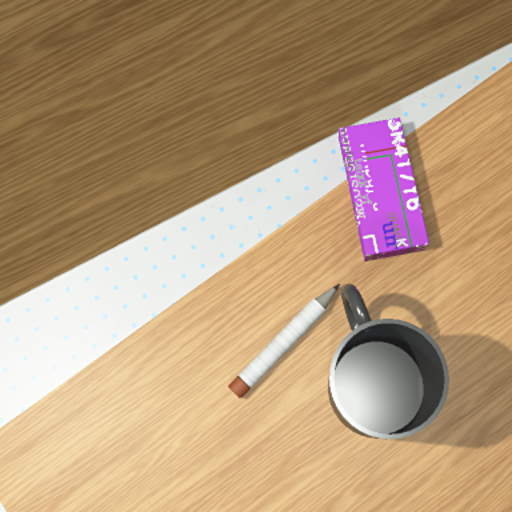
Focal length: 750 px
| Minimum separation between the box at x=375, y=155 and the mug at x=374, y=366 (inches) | 1.6 |
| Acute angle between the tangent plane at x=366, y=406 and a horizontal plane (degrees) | 0 |
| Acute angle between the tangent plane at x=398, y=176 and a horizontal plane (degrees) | 0 |
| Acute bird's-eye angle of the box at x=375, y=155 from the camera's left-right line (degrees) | 80 |
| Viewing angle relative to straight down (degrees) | 14 |
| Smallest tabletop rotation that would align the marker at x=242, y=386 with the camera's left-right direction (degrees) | 45 |
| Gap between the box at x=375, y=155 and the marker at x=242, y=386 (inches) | 1.1 |
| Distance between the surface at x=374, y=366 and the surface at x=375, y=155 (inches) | 6.7 |
